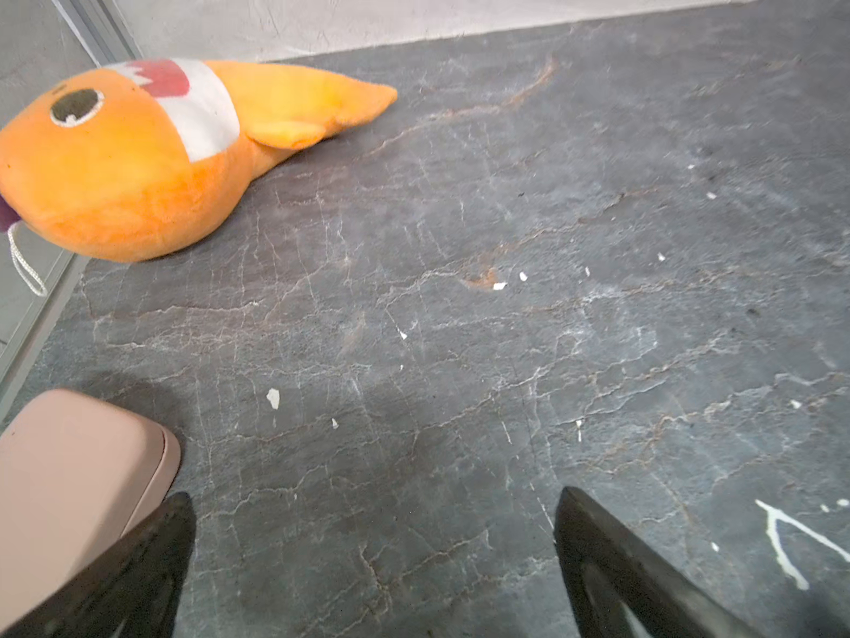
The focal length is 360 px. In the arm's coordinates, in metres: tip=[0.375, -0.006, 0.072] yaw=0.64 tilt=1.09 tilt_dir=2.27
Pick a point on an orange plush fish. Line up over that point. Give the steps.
Orange plush fish: pixel (138, 163)
Going straight down, the gripper lands at: (395, 539)
Offset right in the image ≈ -0.112 m
Offset up in the image ≈ 0.142 m
Image right, in the arm's axes = (cos(yaw), sin(yaw)) = (cos(0.64), sin(0.64)) = (0.802, 0.597)
Image up, in the arm's axes = (-sin(yaw), cos(yaw)) = (-0.597, 0.802)
Move = offset right × image right + offset up × image up = -0.112 × (0.802, 0.597) + 0.142 × (-0.597, 0.802) = (-0.175, 0.047) m
New position = tip + move = (0.375, -0.006) + (-0.175, 0.047) = (0.200, 0.041) m
Distance to move = √((-0.175)² + 0.047²) = 0.181 m
Already lined up (within 0.02 m)? 0.181 ≥ 0.02, so no
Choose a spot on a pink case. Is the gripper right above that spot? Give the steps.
Pink case: pixel (25, 507)
Going straight down, the gripper lands at: (395, 539)
Offset right in the image ≈ -0.139 m
Offset up in the image ≈ 0.010 m
Image right, in the arm's axes = (cos(yaw), sin(yaw)) = (cos(0.64), sin(0.64)) = (0.802, 0.597)
Image up, in the arm's axes = (-sin(yaw), cos(yaw)) = (-0.597, 0.802)
Move = offset right × image right + offset up × image up = -0.139 × (0.802, 0.597) + 0.010 × (-0.597, 0.802) = (-0.117, -0.075) m
New position = tip + move = (0.375, -0.006) + (-0.117, -0.075) = (0.258, -0.081) m
Distance to move = √((-0.117)² + (-0.075)²) = 0.139 m
Lined up (within 0.02 m)? 0.139 ≥ 0.02, so no
